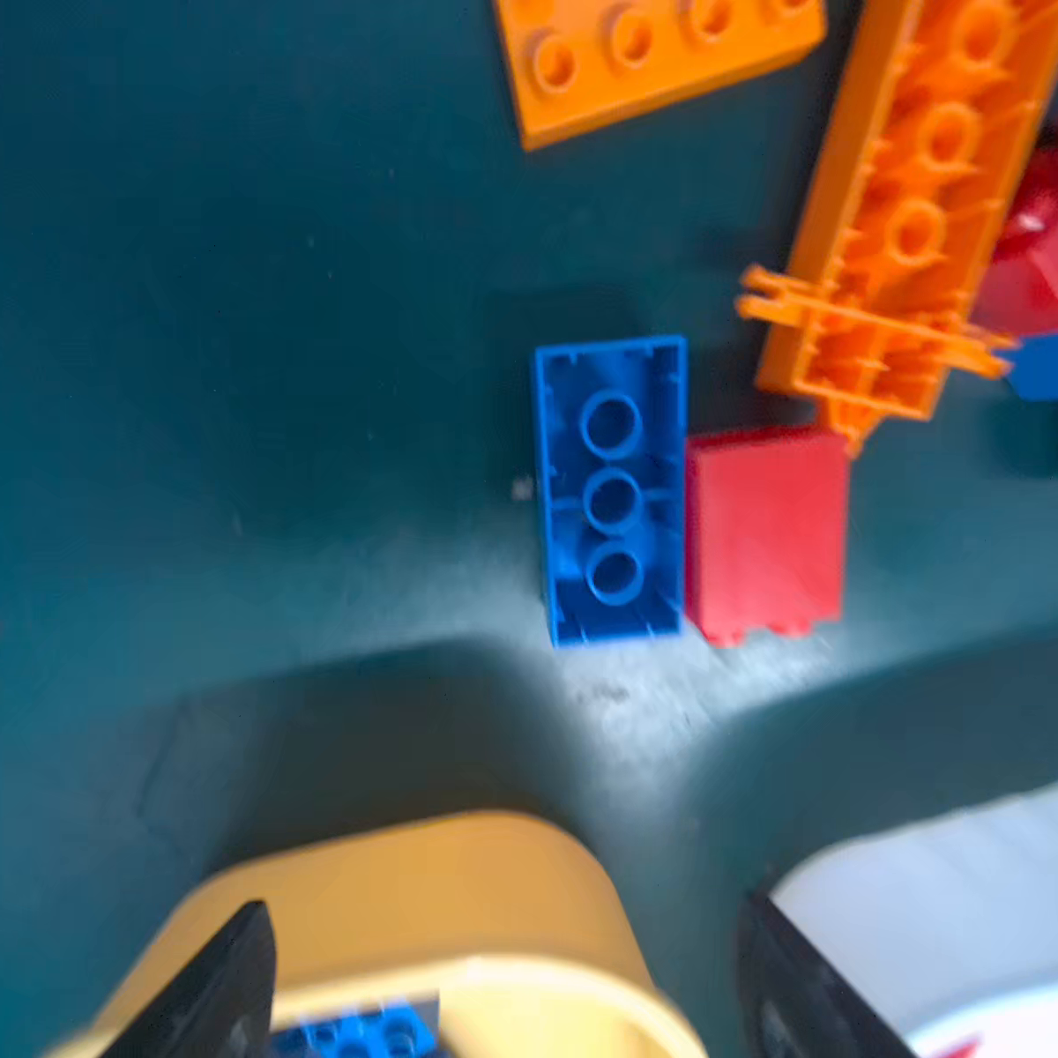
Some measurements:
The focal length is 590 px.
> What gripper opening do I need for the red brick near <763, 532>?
3.4 cm
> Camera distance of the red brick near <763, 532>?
12.8 cm
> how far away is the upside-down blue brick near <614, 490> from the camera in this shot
13.8 cm
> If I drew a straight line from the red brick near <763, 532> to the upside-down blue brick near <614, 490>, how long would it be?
3.4 cm
